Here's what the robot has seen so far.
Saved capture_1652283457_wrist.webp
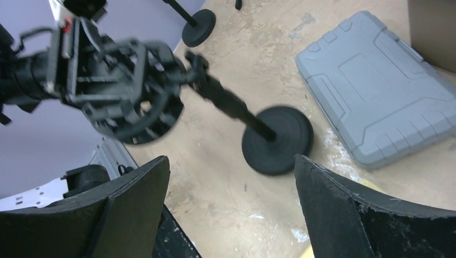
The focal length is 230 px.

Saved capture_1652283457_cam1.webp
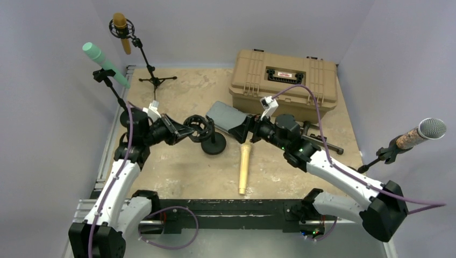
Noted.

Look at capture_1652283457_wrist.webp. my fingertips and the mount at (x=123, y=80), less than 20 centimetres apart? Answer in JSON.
{"estimate": true}
